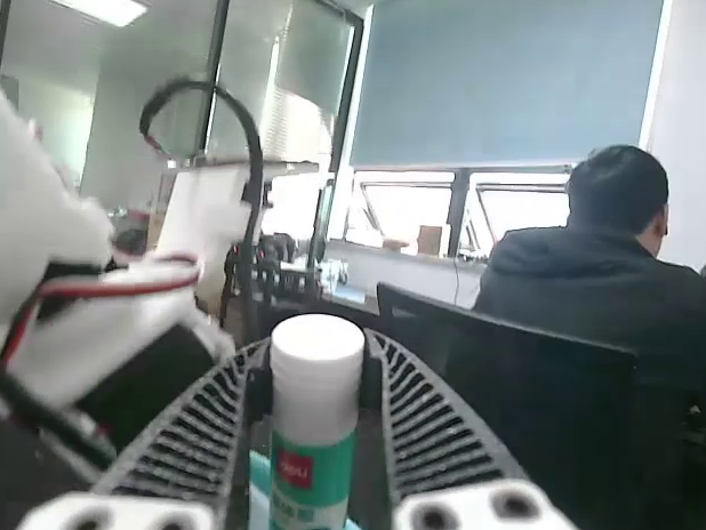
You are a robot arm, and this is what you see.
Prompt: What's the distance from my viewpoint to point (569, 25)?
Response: ~2.56 m

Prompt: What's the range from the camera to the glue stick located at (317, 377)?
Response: ~0.12 m

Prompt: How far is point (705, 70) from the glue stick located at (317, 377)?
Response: ~2.63 m

